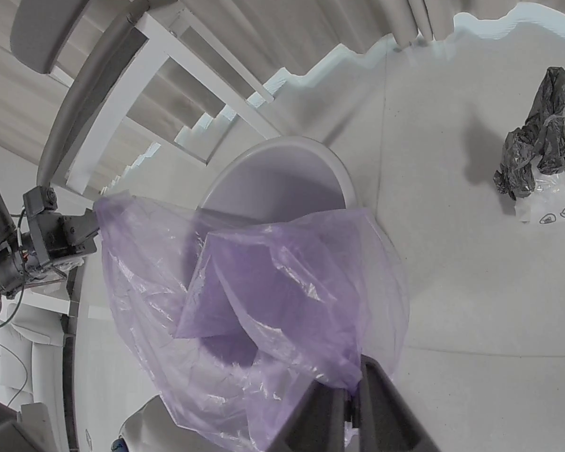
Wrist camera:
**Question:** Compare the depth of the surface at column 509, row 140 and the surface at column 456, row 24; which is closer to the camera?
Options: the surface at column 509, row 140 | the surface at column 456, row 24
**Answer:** the surface at column 509, row 140

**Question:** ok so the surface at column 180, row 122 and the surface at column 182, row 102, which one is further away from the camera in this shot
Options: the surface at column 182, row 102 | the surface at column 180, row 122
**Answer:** the surface at column 180, row 122

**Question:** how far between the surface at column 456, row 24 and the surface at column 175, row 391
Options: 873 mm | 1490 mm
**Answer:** 873 mm

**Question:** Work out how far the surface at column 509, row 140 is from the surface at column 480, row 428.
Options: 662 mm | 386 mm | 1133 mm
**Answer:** 386 mm

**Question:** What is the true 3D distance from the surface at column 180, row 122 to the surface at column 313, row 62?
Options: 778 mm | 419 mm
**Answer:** 778 mm

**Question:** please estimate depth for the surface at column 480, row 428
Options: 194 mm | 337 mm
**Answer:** 194 mm

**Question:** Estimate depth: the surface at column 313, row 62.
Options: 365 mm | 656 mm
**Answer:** 656 mm

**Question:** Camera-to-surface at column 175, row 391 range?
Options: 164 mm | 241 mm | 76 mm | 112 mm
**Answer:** 164 mm

